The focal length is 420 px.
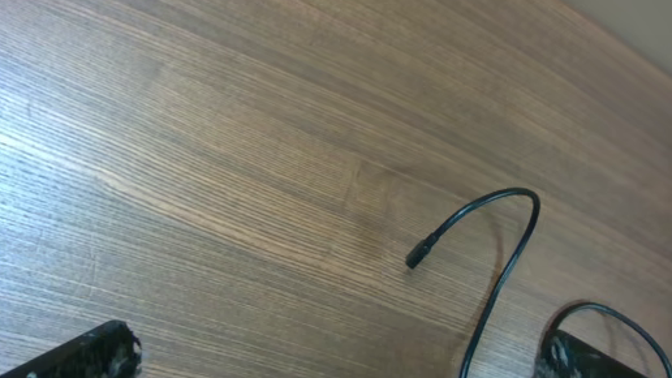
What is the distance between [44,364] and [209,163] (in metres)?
0.24

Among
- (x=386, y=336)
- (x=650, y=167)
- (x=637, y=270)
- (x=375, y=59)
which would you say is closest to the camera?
(x=386, y=336)

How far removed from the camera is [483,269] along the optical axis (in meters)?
0.36

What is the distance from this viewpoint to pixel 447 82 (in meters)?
0.39

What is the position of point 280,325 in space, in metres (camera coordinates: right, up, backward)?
(-0.038, -0.094, -0.290)

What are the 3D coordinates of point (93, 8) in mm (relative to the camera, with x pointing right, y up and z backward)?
(-169, 125, -295)

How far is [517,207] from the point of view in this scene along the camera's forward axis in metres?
0.38

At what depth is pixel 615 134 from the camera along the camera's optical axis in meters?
0.45

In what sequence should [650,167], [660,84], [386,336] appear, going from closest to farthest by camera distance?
1. [386,336]
2. [650,167]
3. [660,84]

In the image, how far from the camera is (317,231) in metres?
0.31

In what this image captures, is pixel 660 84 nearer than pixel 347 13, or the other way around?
pixel 347 13

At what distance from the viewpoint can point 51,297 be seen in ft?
0.82

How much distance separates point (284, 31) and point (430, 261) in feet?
0.72

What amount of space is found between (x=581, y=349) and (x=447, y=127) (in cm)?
31.2

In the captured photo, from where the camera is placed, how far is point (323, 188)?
323mm

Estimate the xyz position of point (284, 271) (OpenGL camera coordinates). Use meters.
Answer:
(-0.036, -0.059, -0.299)

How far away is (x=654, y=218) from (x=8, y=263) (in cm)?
56.9

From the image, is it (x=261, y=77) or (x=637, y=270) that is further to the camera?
(x=637, y=270)

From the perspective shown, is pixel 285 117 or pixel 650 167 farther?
pixel 650 167

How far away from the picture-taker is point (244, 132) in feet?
1.02

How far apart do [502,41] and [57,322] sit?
1.439 ft

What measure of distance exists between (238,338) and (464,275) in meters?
0.19

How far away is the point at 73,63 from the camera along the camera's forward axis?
0.28m
